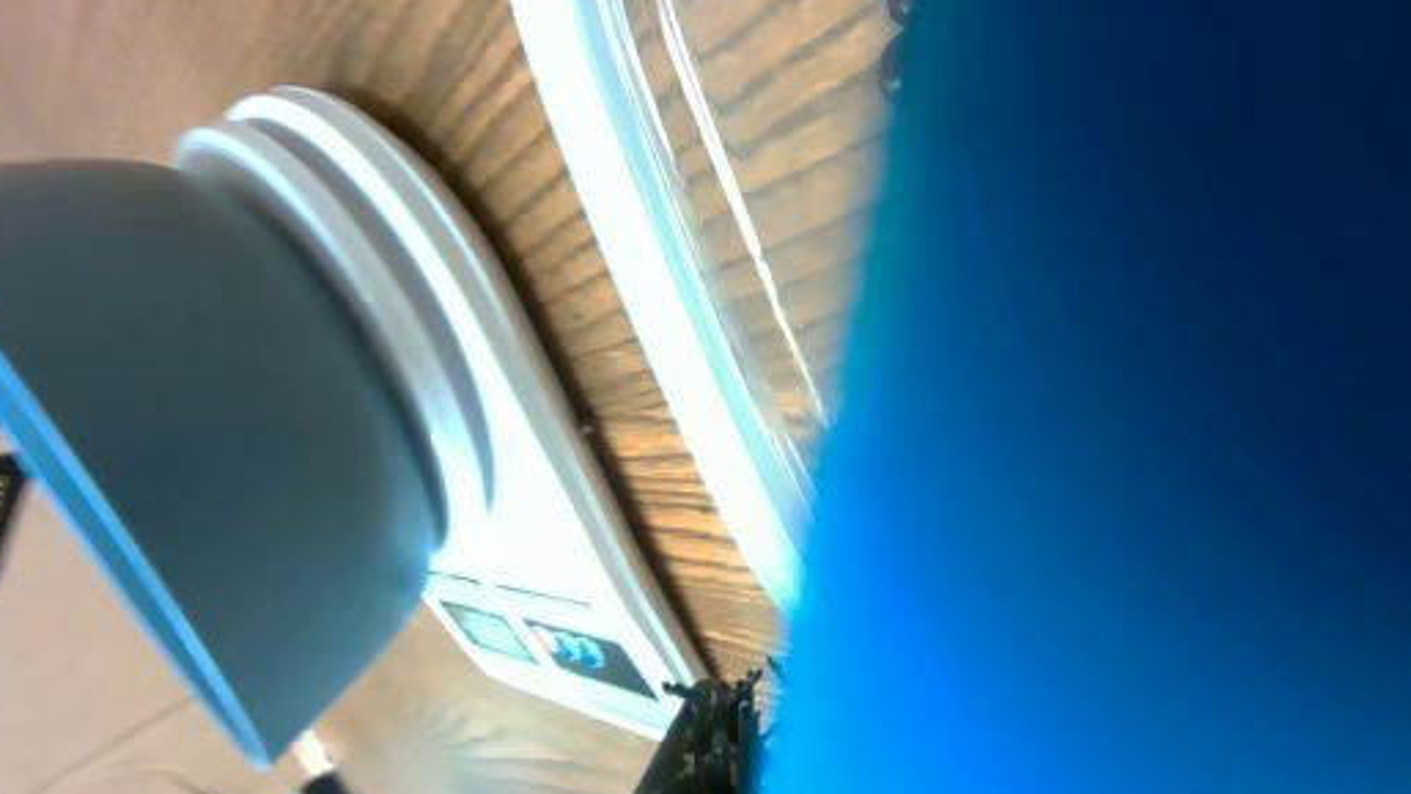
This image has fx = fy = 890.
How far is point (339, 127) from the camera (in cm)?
21.8
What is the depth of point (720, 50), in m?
0.158
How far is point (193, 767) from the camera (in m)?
0.911
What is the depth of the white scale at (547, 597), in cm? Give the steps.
Real size ≈ 21.4 cm
Edge pixels: (270, 95), (631, 730)
Size in the image = √((631 - 270)² + (730 - 95)²) = 730 px
Distance from the camera = focal length · real size / size in the image = 890 · 21.4 / 730 = 26.1 cm
